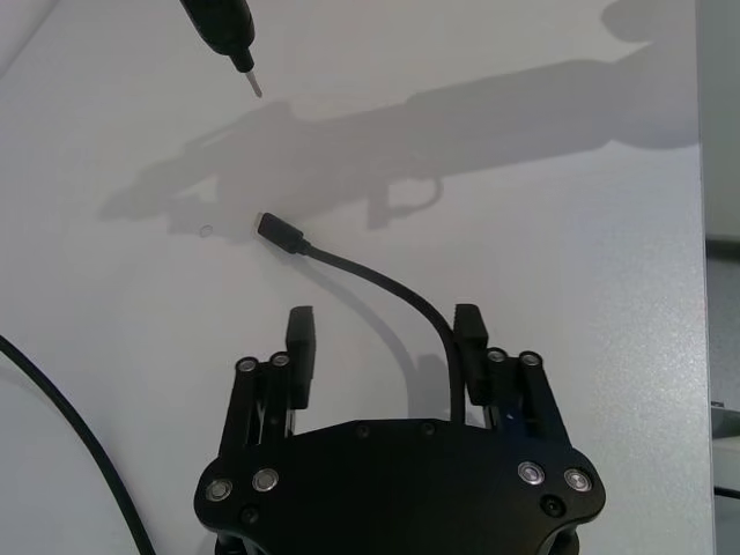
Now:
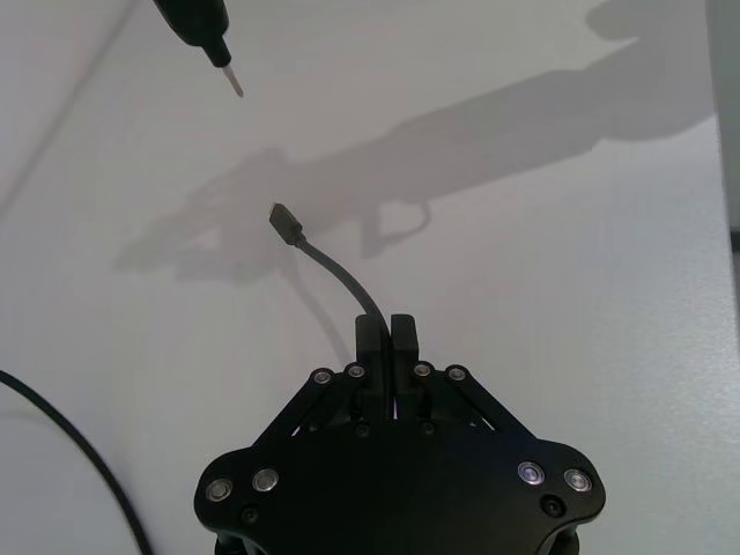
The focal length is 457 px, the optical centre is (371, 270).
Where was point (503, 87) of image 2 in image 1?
[517, 75]
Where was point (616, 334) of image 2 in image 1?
[605, 324]
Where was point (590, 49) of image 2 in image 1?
[605, 47]
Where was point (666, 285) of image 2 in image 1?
[655, 282]
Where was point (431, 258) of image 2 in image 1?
[434, 236]
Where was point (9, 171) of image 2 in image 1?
out of view
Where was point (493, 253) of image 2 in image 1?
[494, 237]
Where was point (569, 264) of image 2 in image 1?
[566, 254]
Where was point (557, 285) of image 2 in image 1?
[554, 273]
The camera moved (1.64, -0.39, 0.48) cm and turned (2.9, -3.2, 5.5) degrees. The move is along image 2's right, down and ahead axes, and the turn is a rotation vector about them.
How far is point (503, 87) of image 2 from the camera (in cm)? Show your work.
Same point in image 1: (517, 75)
Lens distortion: small
Corrected for the turn = (517, 75) rotated by (-2.9, 3.2, -5.5) degrees = (524, 84)
Parallax in x = 524 - 503 = 21 px
Pixels from centre = 524 - 371 = 153 px
Depth = (focal length * move right - pixels from centre * move ahead) / parallax = (457 * 1.64 - 153 * 0.48) / 21 = (749.48 - 73.44) / 21 = 676.04 / 21 = 32.2 cm
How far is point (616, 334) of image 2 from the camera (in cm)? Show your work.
Same point in image 1: (605, 324)
Lens distortion: small
Corrected for the turn = (605, 324) rotated by (-2.9, 3.2, -5.5) degrees = (645, 325)
Parallax in x = 645 - 616 = 29 px
Pixels from centre = 645 - 371 = 274 px
Depth = (focal length * move right - pixels from centre * move ahead) / parallax = (457 * 1.64 - 274 * 0.48) / 29 = (749.48 - 131.52) / 29 = 617.96 / 29 = 21.3 cm
